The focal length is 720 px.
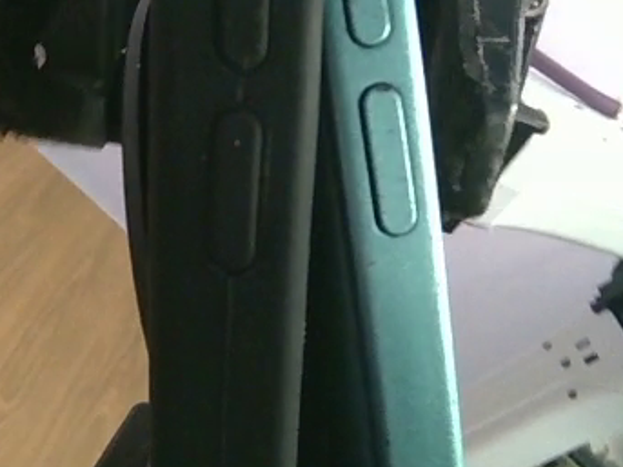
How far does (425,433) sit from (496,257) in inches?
29.12

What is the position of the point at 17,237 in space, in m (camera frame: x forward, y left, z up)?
(0.582, 0.251, -0.004)

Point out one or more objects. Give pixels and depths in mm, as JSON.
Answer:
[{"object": "black rubbery phone case", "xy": [231, 200], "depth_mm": 50}, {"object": "teal-edged phone", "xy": [380, 200], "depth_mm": 62}]

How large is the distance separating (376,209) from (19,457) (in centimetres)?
47.7

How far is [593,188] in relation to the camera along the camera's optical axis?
1.016ft

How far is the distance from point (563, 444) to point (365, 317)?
1.386 ft

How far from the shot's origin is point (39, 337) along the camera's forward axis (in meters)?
0.538

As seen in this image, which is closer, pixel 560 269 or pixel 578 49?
pixel 578 49

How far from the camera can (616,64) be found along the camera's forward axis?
26.77 inches

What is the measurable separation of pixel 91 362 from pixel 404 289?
0.547m

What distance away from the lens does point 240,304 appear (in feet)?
0.171

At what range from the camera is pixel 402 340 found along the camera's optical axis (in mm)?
65

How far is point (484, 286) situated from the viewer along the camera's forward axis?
31.58 inches

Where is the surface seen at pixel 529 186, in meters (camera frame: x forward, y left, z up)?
(0.298, -0.086, 0.019)

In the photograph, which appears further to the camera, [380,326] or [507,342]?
[507,342]

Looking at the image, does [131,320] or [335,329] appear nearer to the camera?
[335,329]

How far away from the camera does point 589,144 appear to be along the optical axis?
11.64 inches

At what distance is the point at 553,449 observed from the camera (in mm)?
448
